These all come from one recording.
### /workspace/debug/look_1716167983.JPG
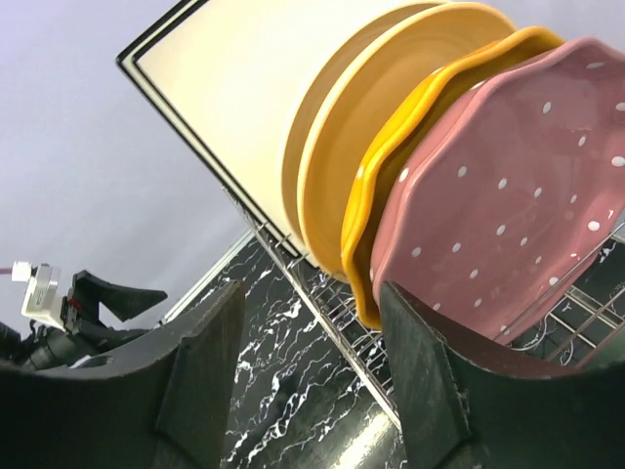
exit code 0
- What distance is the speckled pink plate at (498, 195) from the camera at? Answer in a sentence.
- Its depth is about 20.4 centimetres.
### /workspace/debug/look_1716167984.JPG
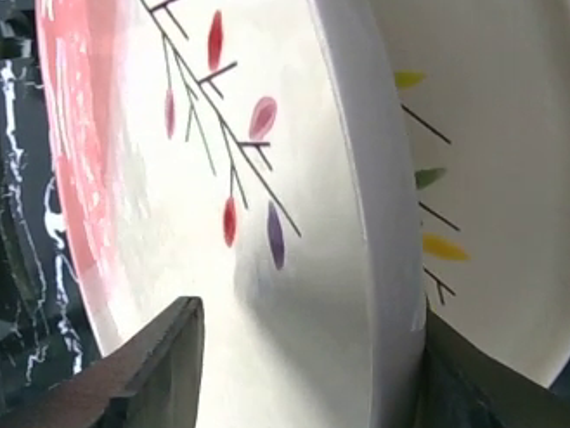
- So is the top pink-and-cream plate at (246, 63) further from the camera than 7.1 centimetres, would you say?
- yes
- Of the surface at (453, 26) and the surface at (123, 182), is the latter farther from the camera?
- yes
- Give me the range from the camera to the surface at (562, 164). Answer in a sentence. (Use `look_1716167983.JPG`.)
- I'd say 21.6 centimetres.
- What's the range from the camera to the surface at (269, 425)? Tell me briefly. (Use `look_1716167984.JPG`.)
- About 16.3 centimetres from the camera.
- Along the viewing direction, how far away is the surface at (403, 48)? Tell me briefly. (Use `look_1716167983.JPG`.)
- Roughly 20.8 centimetres from the viewpoint.
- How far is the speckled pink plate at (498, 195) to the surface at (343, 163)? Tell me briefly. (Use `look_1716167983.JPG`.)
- Straight line: 8.7 centimetres.
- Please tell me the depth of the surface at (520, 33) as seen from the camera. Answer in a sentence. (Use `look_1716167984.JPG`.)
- The surface at (520, 33) sits about 14.7 centimetres away.
